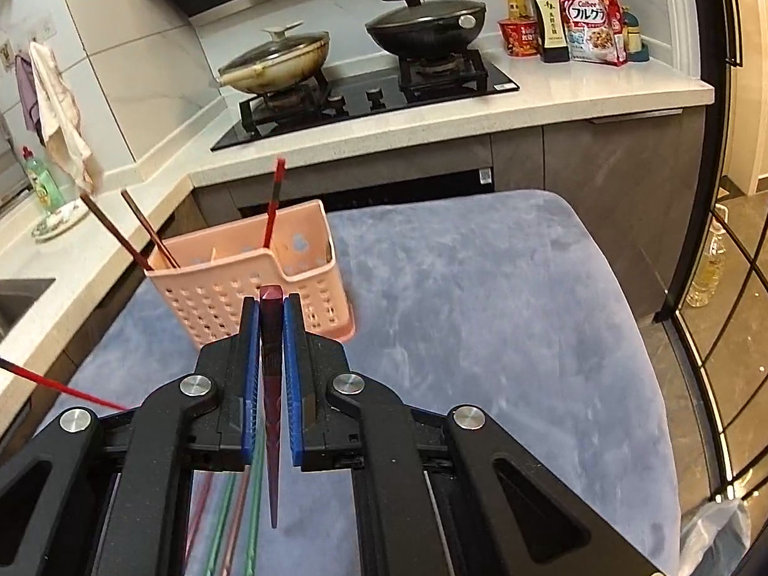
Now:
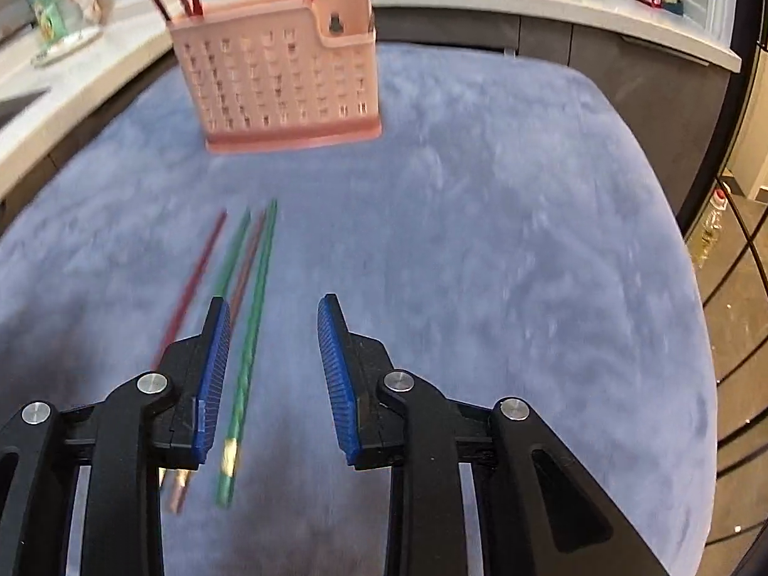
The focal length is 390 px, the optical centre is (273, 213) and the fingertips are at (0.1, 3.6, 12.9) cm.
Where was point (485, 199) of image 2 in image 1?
[448, 393]
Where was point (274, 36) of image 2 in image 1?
[242, 280]
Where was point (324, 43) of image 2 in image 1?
[287, 279]
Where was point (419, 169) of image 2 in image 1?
[389, 369]
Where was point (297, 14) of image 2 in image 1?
[259, 260]
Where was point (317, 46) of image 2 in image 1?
[282, 282]
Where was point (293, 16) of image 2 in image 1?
[256, 262]
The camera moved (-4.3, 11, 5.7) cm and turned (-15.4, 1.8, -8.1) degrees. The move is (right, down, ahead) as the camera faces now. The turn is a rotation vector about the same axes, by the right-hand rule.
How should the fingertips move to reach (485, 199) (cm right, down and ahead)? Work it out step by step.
In image 1: (448, 393)
Lens distortion: too large to triangulate
Estimated depth ≈ 28.8 cm
Right of the camera ≈ 17.5 cm
Down from the camera ≈ -1.1 cm
From the fingertips = (right, down, depth) - fingertips = (17.5, -1.1, 28.8) - (0.1, 3.6, 12.9) = (17.4, -4.7, 15.9) cm
Between the fingers? no
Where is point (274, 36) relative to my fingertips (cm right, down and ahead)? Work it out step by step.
In image 1: (242, 280)
Lens distortion: too large to triangulate
Estimated depth ≈ 30.8 cm
Right of the camera ≈ 0.1 cm
Down from the camera ≈ -15.1 cm
From the fingertips = (right, down, depth) - fingertips = (0.1, -15.1, 30.8) - (0.1, 3.6, 12.9) = (0.0, -18.7, 17.9) cm
Between the fingers? no
